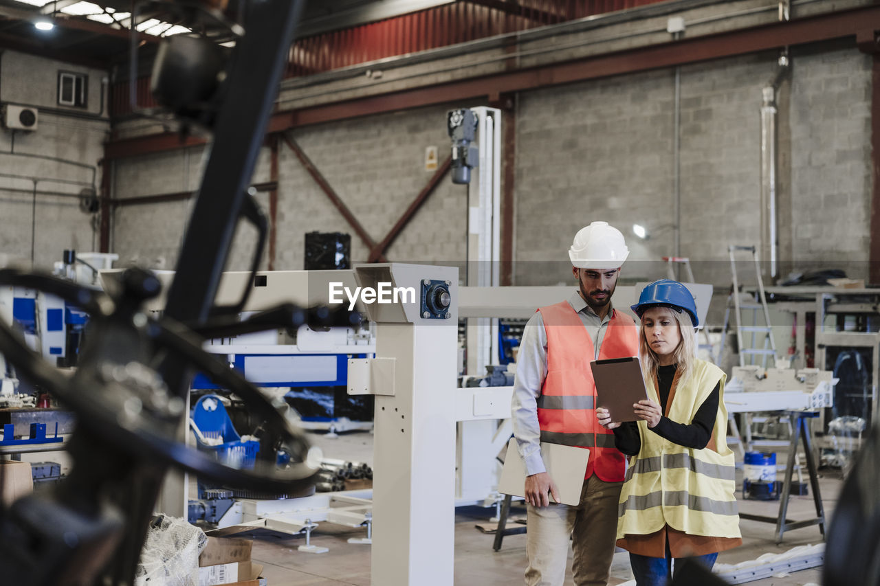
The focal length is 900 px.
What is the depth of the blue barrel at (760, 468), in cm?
715.6
